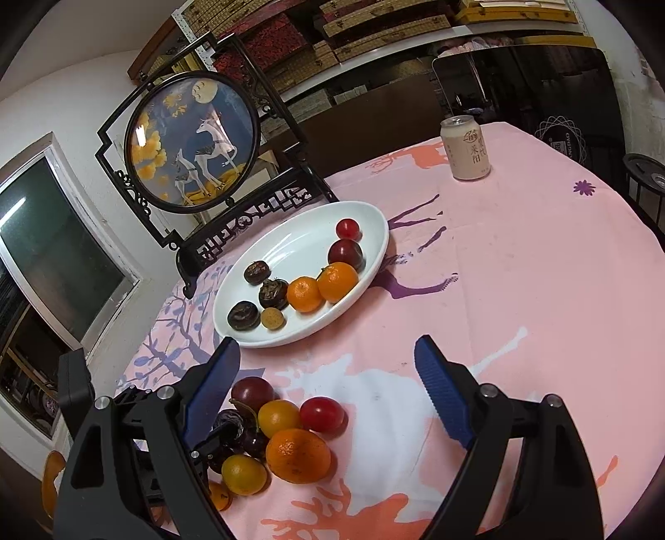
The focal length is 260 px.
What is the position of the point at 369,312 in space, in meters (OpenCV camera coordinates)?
(0.039, 0.040, 0.241)

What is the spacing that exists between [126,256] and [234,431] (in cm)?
138.3

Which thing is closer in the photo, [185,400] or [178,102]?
[185,400]

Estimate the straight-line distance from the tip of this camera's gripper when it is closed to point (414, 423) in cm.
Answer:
8.8

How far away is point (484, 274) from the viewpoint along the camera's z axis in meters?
0.199

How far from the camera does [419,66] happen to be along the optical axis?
0.785 metres

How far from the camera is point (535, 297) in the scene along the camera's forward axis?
154mm

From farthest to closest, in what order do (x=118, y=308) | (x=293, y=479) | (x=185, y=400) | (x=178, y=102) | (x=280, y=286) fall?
(x=118, y=308) > (x=178, y=102) > (x=280, y=286) > (x=293, y=479) > (x=185, y=400)

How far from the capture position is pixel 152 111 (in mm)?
349

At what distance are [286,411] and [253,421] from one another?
4.2 cm

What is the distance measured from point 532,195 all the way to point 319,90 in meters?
1.090

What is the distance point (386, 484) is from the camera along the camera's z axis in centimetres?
11.9

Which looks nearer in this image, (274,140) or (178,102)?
(178,102)

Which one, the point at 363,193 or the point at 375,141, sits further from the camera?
the point at 375,141

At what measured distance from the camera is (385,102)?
2.912 ft

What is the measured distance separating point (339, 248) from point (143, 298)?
1.345 m

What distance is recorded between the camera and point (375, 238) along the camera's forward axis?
0.298 metres

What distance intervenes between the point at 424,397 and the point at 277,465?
0.361 ft

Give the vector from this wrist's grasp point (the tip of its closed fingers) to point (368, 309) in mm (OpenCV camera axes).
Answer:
(37, 1, 116)

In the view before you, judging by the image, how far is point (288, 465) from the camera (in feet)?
0.412

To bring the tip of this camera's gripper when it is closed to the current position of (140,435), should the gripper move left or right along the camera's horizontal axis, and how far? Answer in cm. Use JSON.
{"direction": "left", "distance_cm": 6.6}

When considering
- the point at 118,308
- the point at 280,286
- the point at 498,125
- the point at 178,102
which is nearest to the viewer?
the point at 280,286

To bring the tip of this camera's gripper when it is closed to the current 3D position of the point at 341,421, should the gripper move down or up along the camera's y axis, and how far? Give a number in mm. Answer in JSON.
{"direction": "down", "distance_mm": 74}

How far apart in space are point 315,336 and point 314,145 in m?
1.071

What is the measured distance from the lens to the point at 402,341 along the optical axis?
200 mm

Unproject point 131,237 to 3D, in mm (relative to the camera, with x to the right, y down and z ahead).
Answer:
(-1086, -184, 1088)

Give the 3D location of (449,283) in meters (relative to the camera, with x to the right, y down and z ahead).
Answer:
(0.110, 0.011, 0.215)
